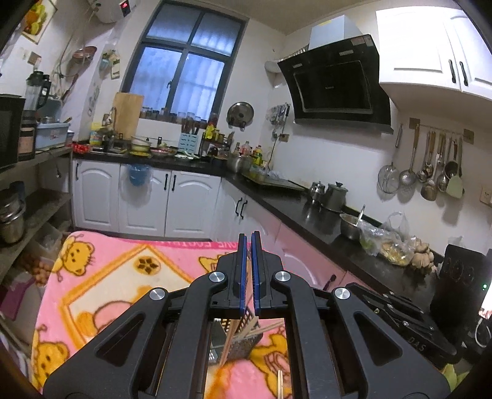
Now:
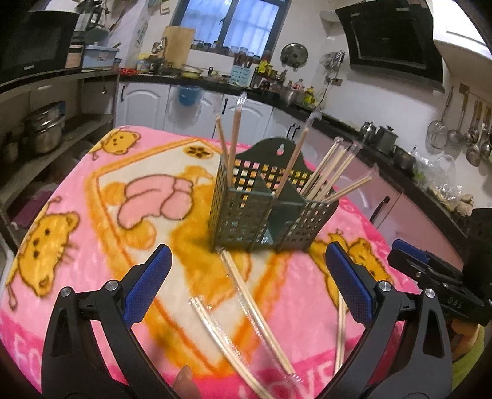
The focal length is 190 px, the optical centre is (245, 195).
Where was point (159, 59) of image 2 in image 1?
[110, 131]
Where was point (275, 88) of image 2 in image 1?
[223, 155]
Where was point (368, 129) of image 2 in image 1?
[316, 190]
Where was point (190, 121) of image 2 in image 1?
[142, 200]
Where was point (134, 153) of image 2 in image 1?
[91, 272]
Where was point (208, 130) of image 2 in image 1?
[161, 208]
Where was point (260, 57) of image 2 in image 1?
[207, 121]
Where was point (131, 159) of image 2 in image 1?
[90, 281]
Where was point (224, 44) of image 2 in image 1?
[172, 109]
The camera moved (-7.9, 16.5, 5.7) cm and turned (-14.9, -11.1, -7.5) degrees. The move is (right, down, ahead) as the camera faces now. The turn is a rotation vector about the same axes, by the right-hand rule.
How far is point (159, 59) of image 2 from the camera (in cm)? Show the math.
In image 1: (110, 131)
Lens distortion: too large to triangulate
Estimated depth ≈ 120.8 cm
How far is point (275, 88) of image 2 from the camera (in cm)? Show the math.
In image 1: (223, 155)
Lens distortion: too large to triangulate
Estimated depth ≈ 160.6 cm
